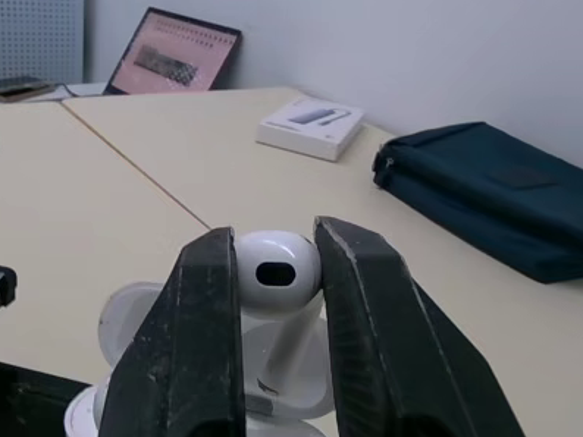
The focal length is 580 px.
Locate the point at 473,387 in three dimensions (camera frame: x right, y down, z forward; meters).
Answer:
(0.020, 0.018, 0.066)

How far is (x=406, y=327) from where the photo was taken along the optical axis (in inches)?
2.78

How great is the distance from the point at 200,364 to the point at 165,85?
3.763 ft

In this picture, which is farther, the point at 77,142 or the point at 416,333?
the point at 77,142

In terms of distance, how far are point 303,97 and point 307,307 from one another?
0.830 m

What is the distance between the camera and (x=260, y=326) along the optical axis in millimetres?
102

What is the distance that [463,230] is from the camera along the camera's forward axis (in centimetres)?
54.4

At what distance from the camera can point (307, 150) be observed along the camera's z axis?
680 mm

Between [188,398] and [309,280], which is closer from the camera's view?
[188,398]

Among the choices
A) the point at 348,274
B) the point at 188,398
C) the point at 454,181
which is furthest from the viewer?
the point at 454,181

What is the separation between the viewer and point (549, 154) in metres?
0.668

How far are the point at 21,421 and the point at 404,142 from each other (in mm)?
541

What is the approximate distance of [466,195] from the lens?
55.2 cm

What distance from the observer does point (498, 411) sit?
65 millimetres

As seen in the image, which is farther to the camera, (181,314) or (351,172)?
(351,172)

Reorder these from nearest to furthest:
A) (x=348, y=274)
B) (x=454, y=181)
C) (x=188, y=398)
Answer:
(x=188, y=398), (x=348, y=274), (x=454, y=181)

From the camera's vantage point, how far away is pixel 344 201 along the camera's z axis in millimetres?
576

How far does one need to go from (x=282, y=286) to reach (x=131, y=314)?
0.129ft

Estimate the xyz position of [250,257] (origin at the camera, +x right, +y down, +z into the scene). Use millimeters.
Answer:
(-7, 6, 95)

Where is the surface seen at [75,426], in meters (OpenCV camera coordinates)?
(-0.041, 0.040, 0.108)

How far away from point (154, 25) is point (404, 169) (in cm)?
81.6

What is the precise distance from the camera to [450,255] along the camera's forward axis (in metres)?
0.513
